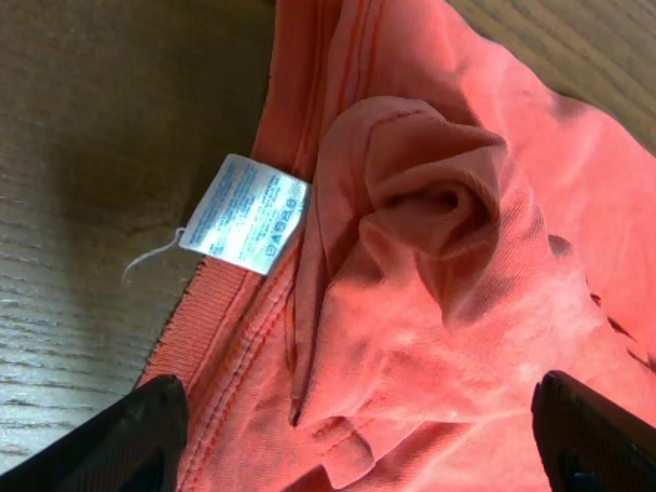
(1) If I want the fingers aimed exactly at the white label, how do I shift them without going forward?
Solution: It needs 33 mm to the left and 14 mm up.
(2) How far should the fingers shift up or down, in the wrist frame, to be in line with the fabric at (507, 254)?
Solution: 6 mm up relative to the gripper axis.
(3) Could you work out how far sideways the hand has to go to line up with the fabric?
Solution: Just about 42 mm to the right.
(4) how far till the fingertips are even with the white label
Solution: Looks like 61 mm.
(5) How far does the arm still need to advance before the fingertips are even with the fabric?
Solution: Around 48 mm forward.
